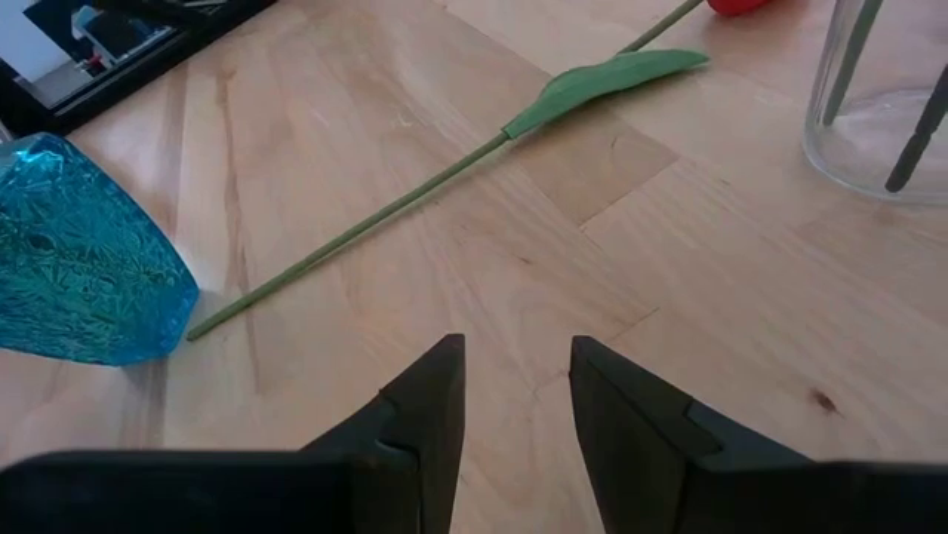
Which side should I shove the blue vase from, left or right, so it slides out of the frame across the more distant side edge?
left
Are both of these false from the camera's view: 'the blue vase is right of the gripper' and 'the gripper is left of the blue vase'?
yes
